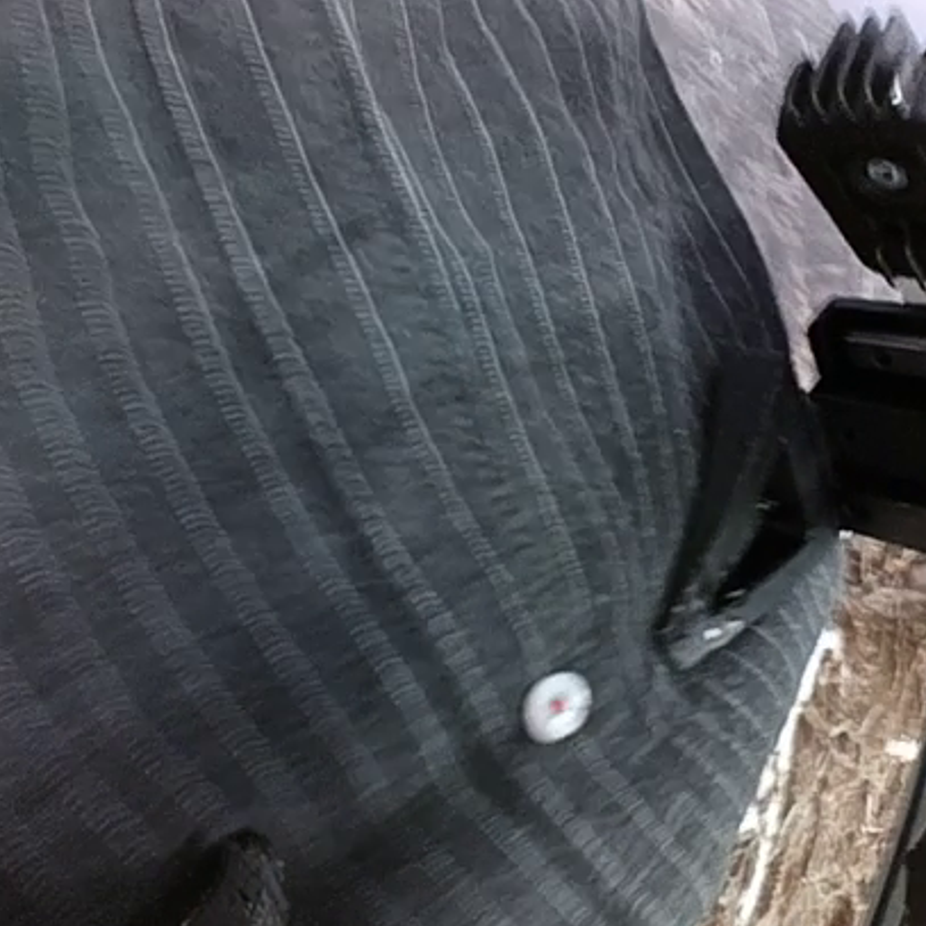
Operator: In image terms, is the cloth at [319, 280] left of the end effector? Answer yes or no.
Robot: yes
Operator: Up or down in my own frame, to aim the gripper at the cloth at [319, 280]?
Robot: up
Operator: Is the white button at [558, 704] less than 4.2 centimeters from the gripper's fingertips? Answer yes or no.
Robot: no
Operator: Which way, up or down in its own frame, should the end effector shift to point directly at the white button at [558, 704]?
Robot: down
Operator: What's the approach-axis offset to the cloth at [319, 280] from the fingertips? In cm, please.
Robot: 7.1
